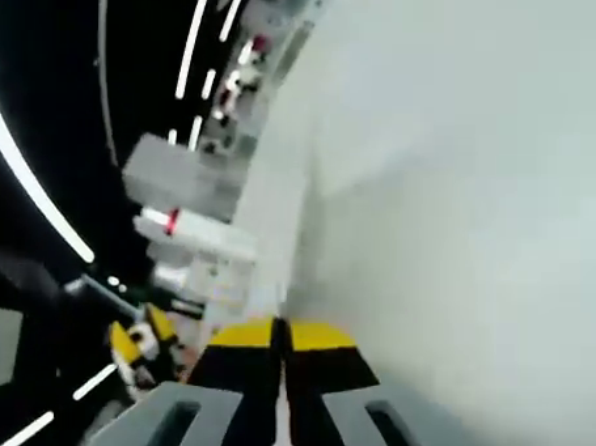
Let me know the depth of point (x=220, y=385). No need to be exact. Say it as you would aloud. Seven centimetres.
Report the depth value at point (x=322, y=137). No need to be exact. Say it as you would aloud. Twenty-nine centimetres.
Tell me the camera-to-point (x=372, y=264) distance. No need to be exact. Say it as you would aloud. Fourteen centimetres.
